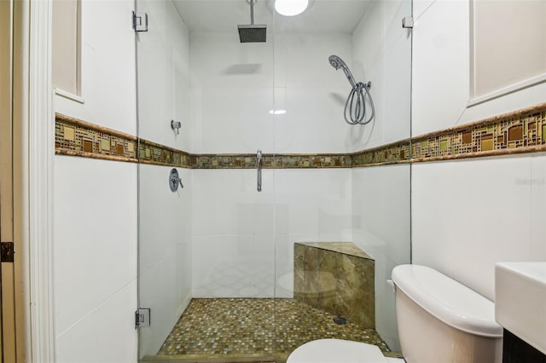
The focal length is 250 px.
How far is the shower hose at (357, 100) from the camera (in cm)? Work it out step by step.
Endpoints: (359, 81), (359, 125)
Physical span ≈ 33.4 cm
Span in pixels = 125 - 81 = 44 px
Depth = focal length · physical span / span in pixels = 250 · 33.4 / 44 = 189.8 cm
